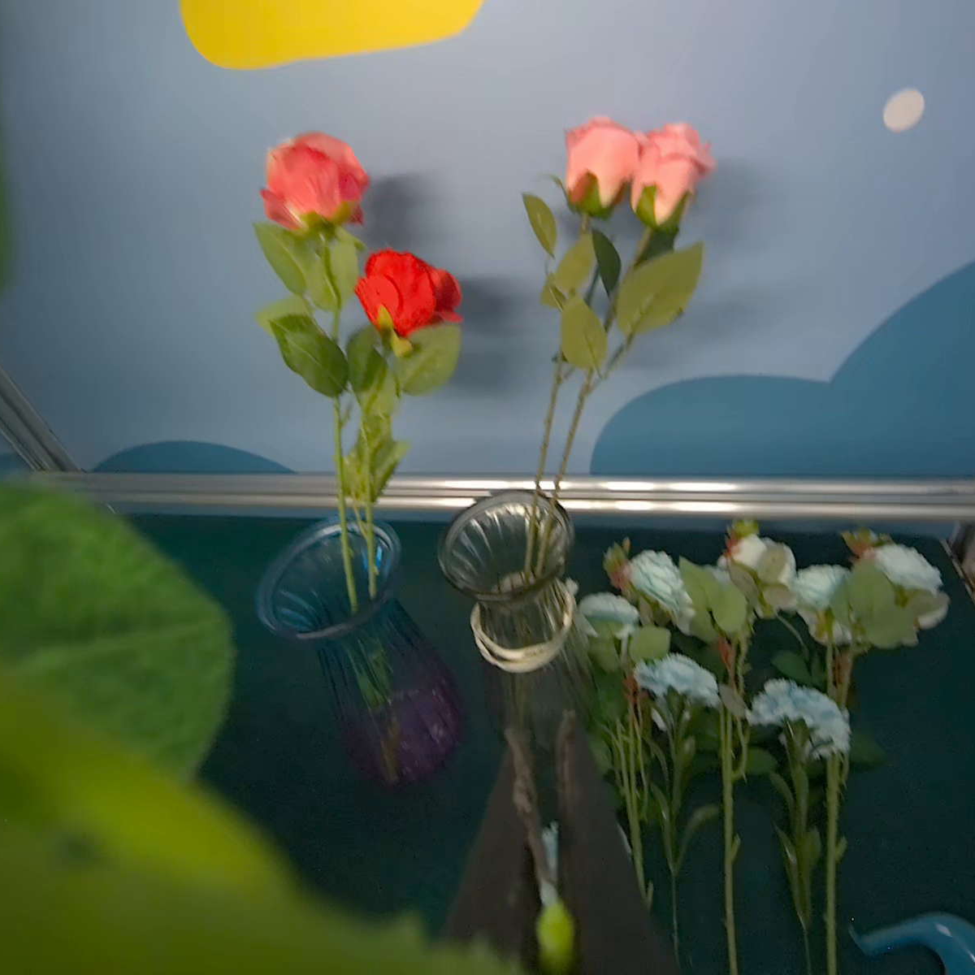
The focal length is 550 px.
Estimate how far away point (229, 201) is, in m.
0.54
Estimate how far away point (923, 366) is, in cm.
48.7
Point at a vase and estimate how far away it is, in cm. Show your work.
Location: (387, 675)
Opposite edges: (310, 528), (406, 782)
Size in the image = sqrt((406 - 310)^2 + (782 - 528)^2) = 272 px
Actual size: about 22.4 cm
Distance from the camera = focal length * actual size / size in the image = 550 * 22.4 / 272 = 45.3 cm
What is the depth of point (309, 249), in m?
0.42
